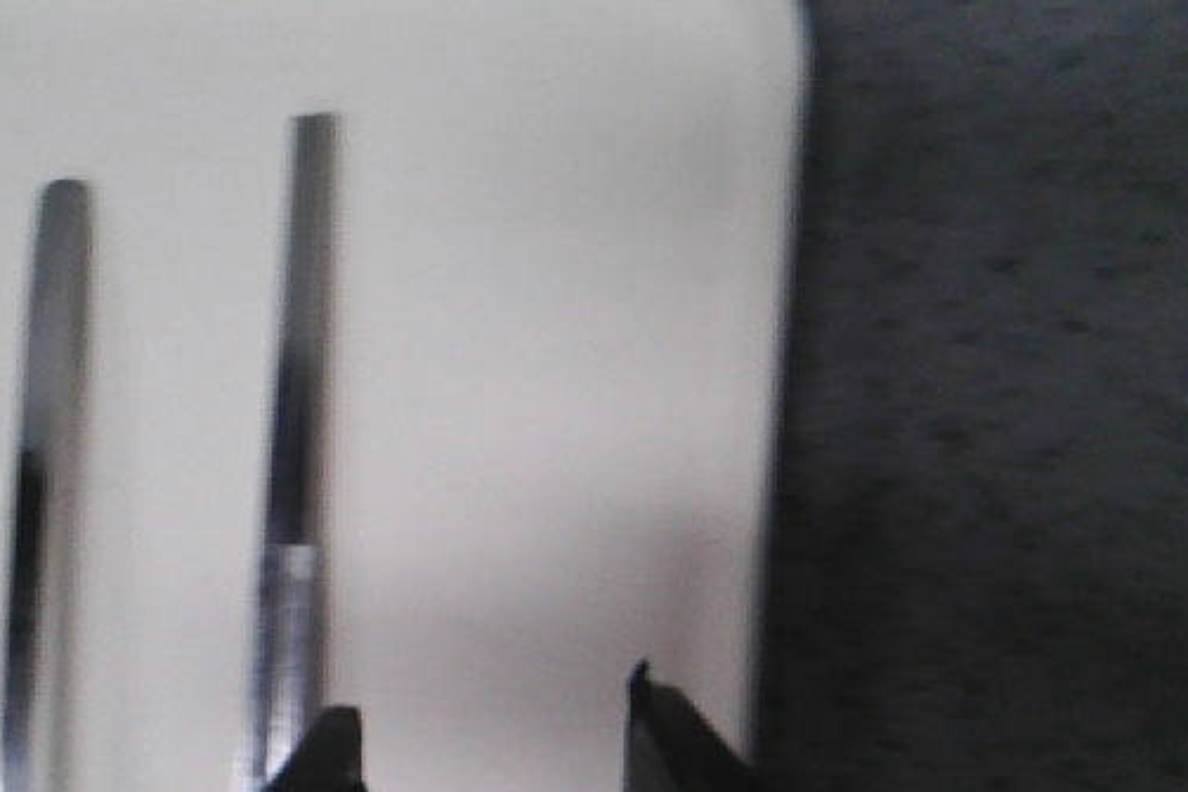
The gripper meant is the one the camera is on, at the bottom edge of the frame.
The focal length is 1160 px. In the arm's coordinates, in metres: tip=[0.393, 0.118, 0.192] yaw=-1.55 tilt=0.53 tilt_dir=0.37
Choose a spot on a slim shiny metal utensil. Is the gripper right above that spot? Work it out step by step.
Slim shiny metal utensil: pixel (62, 244)
Spot straight below the gripper: (594, 720)
Gap right in the picture: about -0.093 m
Gap up in the picture: about 0.086 m
Picture right, in the arm's axes = (cos(yaw), sin(yaw)) = (cos(-1.55), sin(-1.55)) = (0.021, -1.000)
Picture up, in the arm's axes = (-sin(yaw), cos(yaw)) = (1.000, 0.021)
Move = gap right * picture right + gap up * picture up = -0.093 * (0.021, -1.000) + 0.086 * (1.000, 0.021) = (0.084, 0.095) m
New position = tip + move = (0.393, 0.118) + (0.084, 0.095) = (0.477, 0.213) m
Distance to move = sqrt(0.084^2 + 0.095^2) = 0.127 m
Lined up (within 0.02 m)? 0.127 >= 0.02, so no
